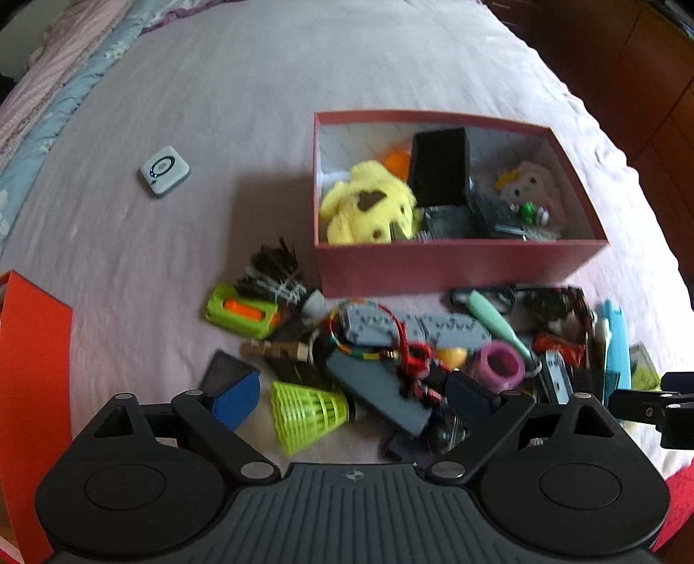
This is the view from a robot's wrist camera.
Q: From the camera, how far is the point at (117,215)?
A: 0.360 meters
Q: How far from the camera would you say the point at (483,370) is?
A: 0.249 meters
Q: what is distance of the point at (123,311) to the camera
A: 0.306 meters
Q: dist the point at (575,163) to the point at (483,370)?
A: 0.405 meters
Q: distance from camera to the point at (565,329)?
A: 0.299 meters
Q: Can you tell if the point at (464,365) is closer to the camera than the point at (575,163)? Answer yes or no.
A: Yes
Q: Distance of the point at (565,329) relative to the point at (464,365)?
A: 0.141 meters
